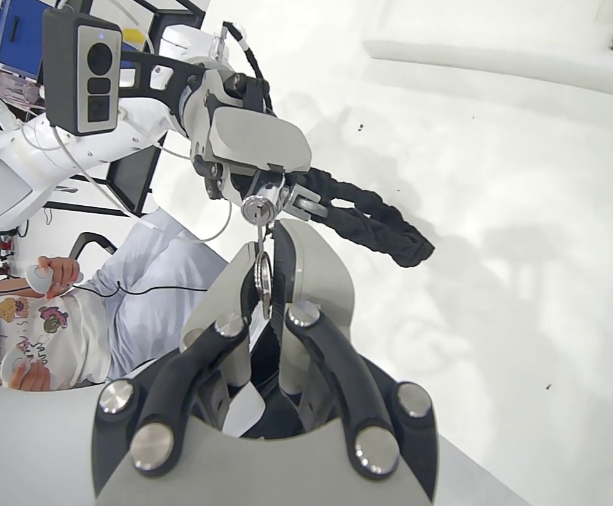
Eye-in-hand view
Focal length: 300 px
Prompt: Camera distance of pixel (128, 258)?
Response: 847 mm

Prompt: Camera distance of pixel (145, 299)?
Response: 786 mm

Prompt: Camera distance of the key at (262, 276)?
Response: 106 mm

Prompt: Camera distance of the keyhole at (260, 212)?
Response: 153 mm

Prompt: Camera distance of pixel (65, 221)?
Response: 2517 mm

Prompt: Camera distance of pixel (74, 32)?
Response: 139 mm

